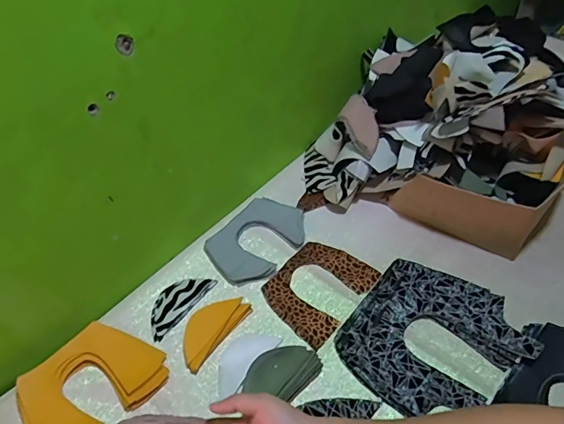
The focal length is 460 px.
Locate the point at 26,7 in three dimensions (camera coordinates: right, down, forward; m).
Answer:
(-0.232, -0.186, 0.413)

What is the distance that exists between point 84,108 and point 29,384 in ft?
1.16

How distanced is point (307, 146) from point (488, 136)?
1.024ft

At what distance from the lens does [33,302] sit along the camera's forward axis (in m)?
0.56

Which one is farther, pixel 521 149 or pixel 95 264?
pixel 521 149

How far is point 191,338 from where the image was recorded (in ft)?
2.02

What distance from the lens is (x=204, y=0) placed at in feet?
1.90

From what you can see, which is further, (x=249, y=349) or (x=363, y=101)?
(x=363, y=101)

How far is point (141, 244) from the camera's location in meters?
0.66

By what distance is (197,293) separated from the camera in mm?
671

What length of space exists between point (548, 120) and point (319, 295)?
1.327ft

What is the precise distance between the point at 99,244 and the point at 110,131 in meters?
0.15

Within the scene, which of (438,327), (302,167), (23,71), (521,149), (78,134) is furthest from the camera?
(302,167)

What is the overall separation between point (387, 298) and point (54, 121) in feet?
1.50

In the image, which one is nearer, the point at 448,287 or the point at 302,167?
the point at 448,287

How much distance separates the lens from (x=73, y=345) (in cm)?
60.6

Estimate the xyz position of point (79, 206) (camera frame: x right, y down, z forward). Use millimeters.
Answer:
(-241, -6, 545)

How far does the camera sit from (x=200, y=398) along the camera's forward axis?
0.57 m

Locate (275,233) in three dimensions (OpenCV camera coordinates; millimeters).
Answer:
(-10, 33, 722)

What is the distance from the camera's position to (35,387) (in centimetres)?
57.2

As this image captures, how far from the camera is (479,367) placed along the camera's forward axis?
1.855 feet

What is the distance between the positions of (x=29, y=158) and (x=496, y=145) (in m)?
0.65

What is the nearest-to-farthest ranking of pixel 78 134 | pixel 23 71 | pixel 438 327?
pixel 23 71, pixel 78 134, pixel 438 327
